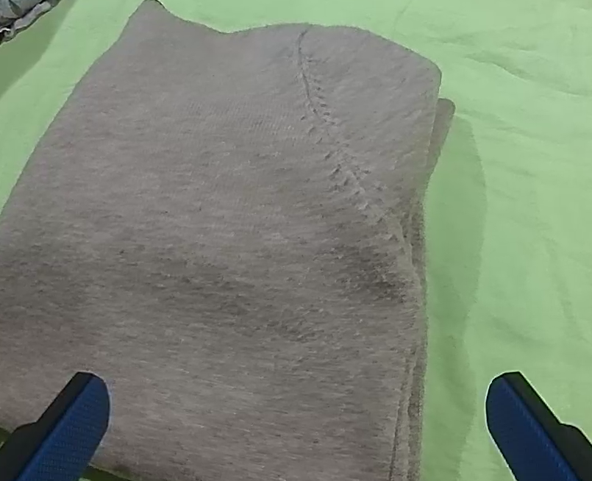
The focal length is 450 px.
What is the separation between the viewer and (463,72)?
30.4 cm

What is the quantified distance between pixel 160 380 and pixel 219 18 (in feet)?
1.064

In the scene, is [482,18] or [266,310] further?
[482,18]

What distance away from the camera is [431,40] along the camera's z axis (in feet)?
1.059

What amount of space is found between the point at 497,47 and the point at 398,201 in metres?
0.220

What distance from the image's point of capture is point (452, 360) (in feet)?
0.649

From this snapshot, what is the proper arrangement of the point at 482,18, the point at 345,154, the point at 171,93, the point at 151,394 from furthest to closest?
the point at 482,18
the point at 171,93
the point at 345,154
the point at 151,394

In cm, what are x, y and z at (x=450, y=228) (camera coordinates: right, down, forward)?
(8.3, -0.7, 23.5)

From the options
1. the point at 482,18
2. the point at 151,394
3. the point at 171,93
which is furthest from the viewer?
the point at 482,18

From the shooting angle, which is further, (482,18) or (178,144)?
(482,18)

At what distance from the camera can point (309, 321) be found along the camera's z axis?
0.176m

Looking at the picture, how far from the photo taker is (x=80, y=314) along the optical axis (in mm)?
183

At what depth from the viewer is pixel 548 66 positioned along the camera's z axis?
299mm

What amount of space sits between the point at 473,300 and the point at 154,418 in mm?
157

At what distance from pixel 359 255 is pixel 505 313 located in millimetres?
89

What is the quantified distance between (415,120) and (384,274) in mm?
87

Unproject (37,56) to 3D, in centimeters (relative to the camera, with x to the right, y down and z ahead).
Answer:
(-28.5, -20.4, 41.6)

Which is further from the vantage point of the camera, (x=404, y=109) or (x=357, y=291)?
(x=404, y=109)

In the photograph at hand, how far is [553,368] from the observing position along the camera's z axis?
7.33 inches

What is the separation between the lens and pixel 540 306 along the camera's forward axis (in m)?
0.205

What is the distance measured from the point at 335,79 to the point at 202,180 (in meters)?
0.095

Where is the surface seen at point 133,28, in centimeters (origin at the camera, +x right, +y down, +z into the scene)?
(-11.9, -15.6, 29.3)

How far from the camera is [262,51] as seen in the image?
0.881 ft
